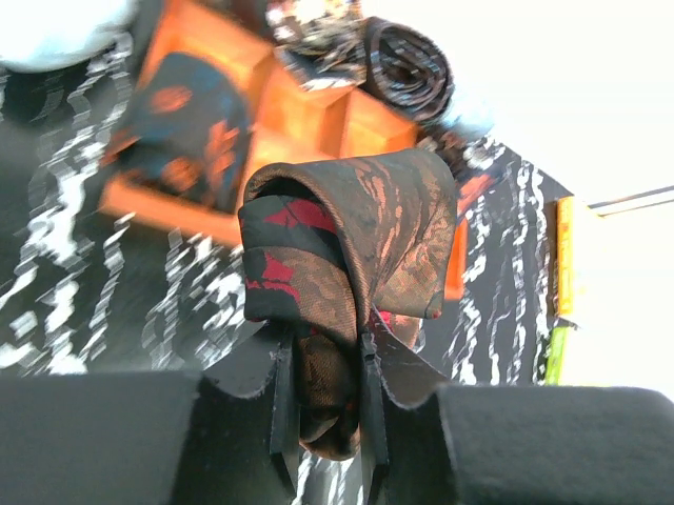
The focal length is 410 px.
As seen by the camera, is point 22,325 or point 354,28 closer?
point 22,325

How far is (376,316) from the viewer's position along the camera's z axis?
126 millimetres

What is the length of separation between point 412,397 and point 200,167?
22.9 cm

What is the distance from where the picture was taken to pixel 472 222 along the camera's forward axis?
1.790 feet

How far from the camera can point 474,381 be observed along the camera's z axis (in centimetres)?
50.4

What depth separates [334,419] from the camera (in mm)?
115

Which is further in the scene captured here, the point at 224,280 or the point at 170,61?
the point at 224,280

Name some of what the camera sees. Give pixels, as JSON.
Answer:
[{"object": "dark folded tie", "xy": [187, 124]}]

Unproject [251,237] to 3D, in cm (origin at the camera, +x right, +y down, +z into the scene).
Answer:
(-2.4, -0.5, 11.1)

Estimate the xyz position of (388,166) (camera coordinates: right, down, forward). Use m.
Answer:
(0.017, -0.030, 0.138)

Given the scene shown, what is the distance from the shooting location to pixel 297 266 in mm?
108

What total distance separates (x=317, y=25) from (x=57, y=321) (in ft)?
0.98

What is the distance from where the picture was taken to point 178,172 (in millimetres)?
251

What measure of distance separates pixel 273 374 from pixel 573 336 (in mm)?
653

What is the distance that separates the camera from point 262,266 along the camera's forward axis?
0.11 metres

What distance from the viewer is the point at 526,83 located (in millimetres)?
498

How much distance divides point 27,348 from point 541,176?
2.302 ft

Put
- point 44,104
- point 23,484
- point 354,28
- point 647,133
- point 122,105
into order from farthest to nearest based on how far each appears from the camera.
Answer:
1. point 647,133
2. point 354,28
3. point 122,105
4. point 44,104
5. point 23,484
